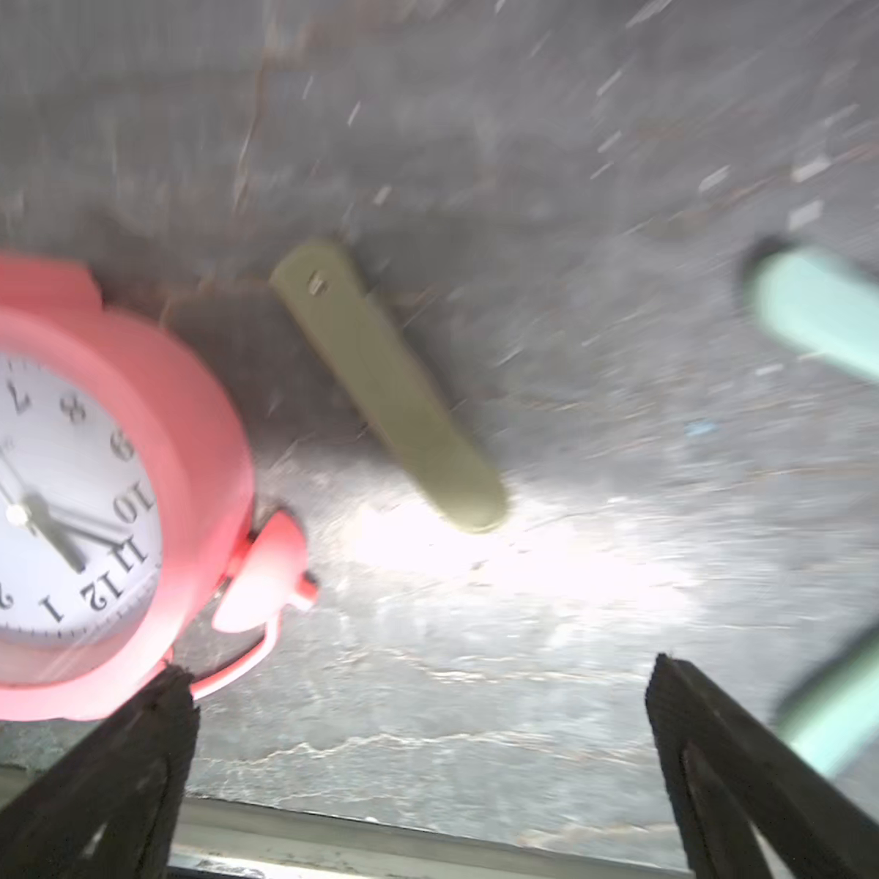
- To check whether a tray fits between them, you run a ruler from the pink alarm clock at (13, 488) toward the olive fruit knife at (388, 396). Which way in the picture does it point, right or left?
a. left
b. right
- b
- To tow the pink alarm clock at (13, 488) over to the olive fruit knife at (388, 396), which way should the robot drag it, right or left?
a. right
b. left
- a
